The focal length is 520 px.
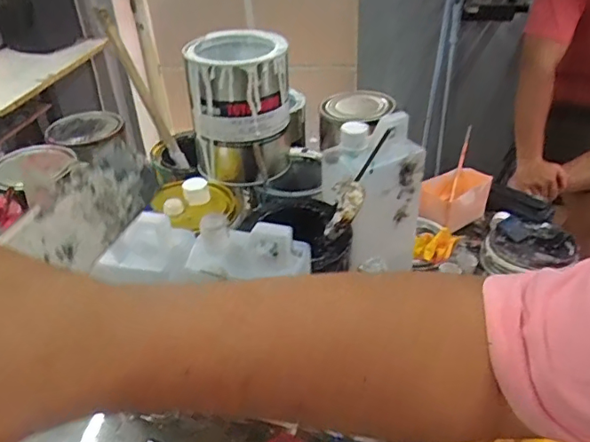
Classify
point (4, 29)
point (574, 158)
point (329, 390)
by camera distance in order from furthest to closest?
point (4, 29) → point (574, 158) → point (329, 390)

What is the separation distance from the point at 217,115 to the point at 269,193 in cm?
10.1

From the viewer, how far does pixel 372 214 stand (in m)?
0.544

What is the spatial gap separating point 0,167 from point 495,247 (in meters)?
0.627

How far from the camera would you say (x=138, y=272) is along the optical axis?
42.3cm

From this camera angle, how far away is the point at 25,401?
6.31 inches

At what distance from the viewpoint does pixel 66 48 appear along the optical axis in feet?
6.005

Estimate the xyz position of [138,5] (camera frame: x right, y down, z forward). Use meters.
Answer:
(-0.584, -0.802, 1.950)

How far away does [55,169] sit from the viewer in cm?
65.0

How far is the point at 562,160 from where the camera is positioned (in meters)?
1.380

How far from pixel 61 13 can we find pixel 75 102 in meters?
0.296

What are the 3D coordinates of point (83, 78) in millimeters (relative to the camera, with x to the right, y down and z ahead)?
(-765, -517, 1900)

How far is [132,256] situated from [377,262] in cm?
23.4

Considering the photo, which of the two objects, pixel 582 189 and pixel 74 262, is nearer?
pixel 74 262

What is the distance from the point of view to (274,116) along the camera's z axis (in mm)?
548

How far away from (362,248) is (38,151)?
0.439 metres

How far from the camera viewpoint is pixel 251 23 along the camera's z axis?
2194 millimetres

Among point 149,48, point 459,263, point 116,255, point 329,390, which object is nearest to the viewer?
point 329,390

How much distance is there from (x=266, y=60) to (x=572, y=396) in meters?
0.389

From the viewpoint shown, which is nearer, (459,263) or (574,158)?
(459,263)

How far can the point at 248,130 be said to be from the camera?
1.772 feet

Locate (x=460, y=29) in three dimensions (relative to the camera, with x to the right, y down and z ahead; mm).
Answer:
(552, -637, 1743)

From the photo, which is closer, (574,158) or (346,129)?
(346,129)
